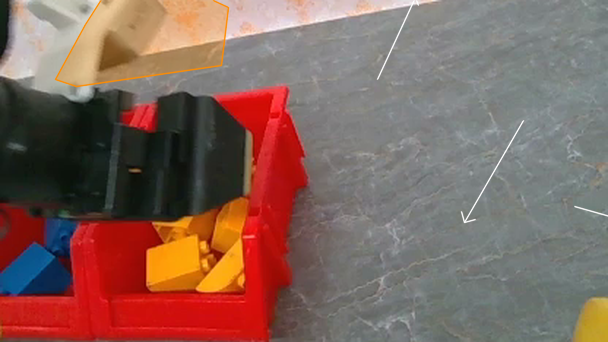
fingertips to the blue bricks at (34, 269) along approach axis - 26 centimeters.
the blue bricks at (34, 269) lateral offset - Left 19 centimeters.
